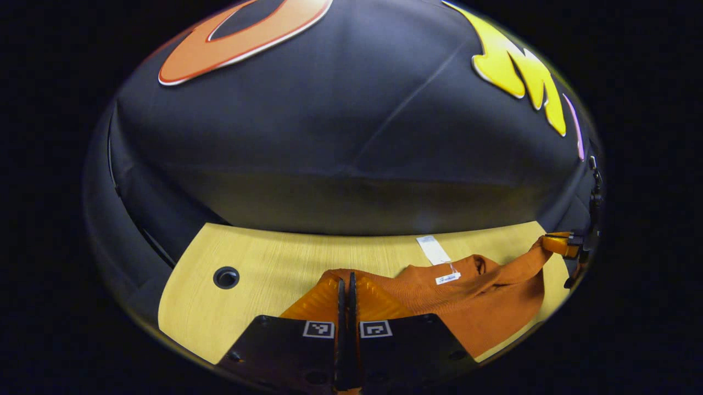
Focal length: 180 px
From the camera, how far is the light wooden table at (x=263, y=263)?
About 0.280 metres from the camera.

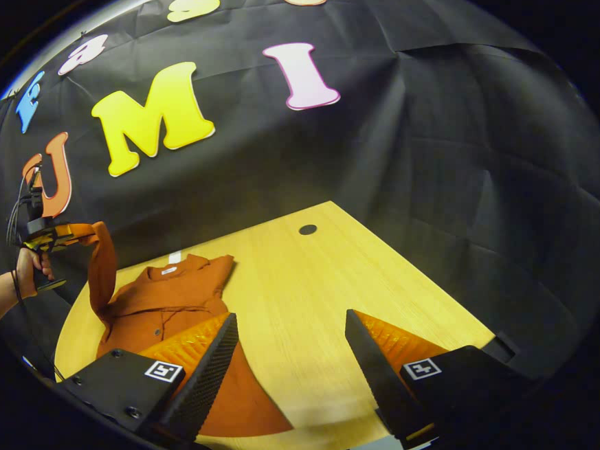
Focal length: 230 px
From the camera, how far is the rust-orange long-sleeved garment at (x=173, y=315)?
About 0.411 metres from the camera.

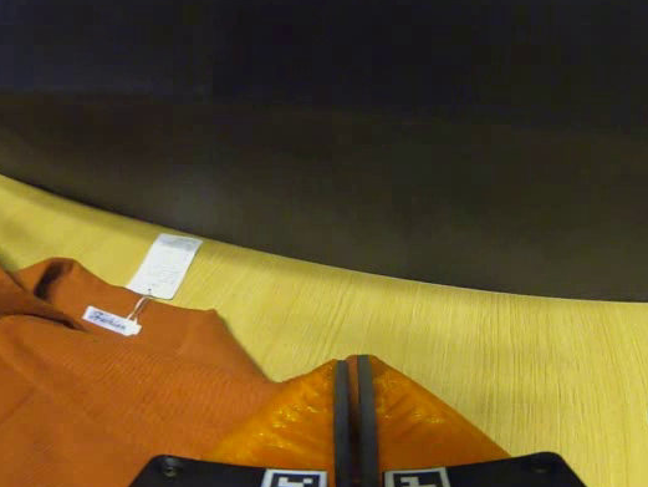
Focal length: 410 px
From the camera, how far is the table at (x=551, y=349)?
About 0.273 metres from the camera.

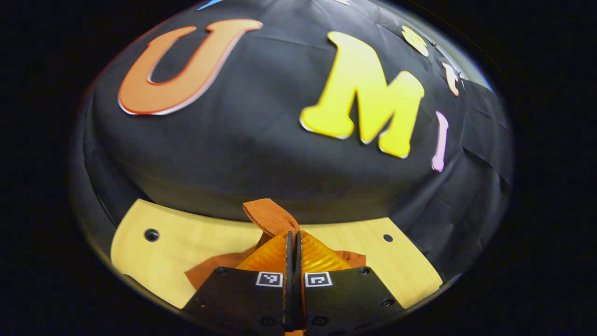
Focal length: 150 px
From the camera, how far is the spot at (x=263, y=140)?
About 0.290 metres from the camera.

